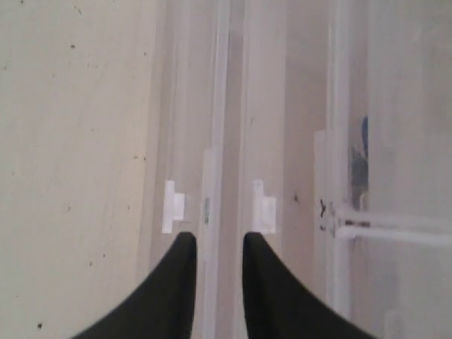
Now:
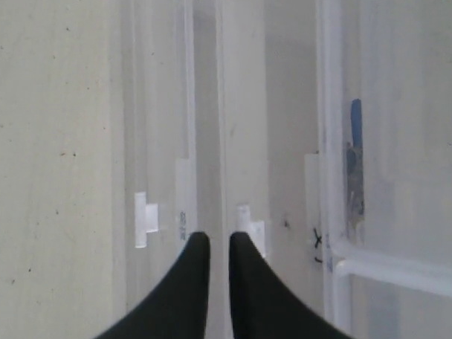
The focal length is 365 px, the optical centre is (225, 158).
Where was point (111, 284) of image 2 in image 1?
hidden
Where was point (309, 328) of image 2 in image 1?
on the gripper
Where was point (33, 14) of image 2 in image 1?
[117, 48]
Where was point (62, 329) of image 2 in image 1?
hidden
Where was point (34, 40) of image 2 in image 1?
[116, 68]
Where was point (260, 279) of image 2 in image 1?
on the gripper
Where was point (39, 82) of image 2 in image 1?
[118, 102]
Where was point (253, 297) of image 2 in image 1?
on the gripper
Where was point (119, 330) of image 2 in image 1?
on the gripper
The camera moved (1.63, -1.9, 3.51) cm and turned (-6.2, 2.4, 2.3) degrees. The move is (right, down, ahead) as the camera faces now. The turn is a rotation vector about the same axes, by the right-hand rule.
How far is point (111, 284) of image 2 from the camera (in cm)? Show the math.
Match in image 1: hidden, so can't triangulate
Depth: about 21.6 cm
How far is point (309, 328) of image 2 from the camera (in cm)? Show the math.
Match in image 1: it moves with the camera, so can't triangulate
Depth: about 6.7 cm
